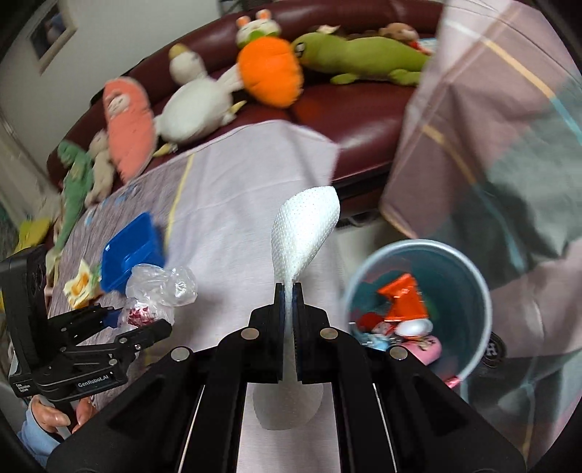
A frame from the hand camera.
closest to cam between the pale cloth-covered table at pixel (236,204) and the green lizard at pixel (364,55)? -> The pale cloth-covered table is nearer.
Need depth of the white paper towel at pixel (304,233) from the camera. -> 13.0 centimeters, roughly.
Any idea how far the green lizard at pixel (364,55) is from the point at (434,347)? -> Around 84.0 centimeters.
Would you say the blue plastic tray at pixel (131,251) sits under 20 centimeters away from the camera? Return a boolean. -> false
Which of these two is further from the camera: the orange wrapper at pixel (402,298), the dark red sofa at pixel (349,113)? -> That would be the dark red sofa.
How far does the white duck at pixel (193,106) lie from the point of view of this shot? -> It's roughly 58.1 centimeters from the lens.
Between the point at (434,347) and the pink carrot at pixel (127,124), which is further from where the shot was taken? -> I think the pink carrot at pixel (127,124).
At what distance from the camera does the teal trash bin at pixel (469,277) appear? -> Maybe 25.4 centimeters.
